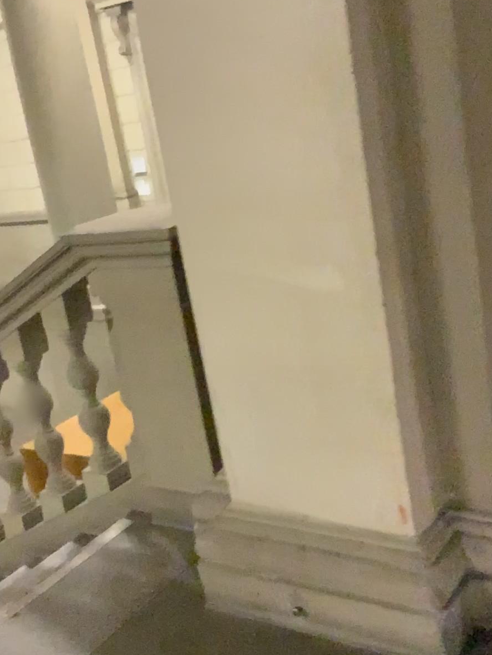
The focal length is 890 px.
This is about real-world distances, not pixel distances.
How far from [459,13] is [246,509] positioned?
4.39ft

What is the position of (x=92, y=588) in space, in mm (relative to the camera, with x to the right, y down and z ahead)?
(-454, 771, 2625)

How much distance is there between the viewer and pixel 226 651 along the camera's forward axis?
226cm

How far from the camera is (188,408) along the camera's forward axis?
2729 millimetres

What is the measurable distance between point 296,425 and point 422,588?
0.47 metres

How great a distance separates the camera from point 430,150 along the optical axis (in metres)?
1.97

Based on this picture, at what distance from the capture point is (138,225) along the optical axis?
2.64 metres

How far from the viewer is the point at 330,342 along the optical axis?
2069 mm

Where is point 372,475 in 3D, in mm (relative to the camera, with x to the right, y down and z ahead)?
(298, 352, 2123)

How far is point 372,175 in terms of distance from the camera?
1883 mm

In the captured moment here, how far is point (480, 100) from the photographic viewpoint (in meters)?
1.99

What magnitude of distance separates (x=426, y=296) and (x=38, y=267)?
152cm

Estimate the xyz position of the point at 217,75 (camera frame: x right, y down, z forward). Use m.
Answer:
(-0.06, -0.57, 2.01)

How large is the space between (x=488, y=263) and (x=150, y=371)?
3.90ft

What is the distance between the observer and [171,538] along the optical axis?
9.40ft

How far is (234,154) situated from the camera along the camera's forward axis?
2049 mm
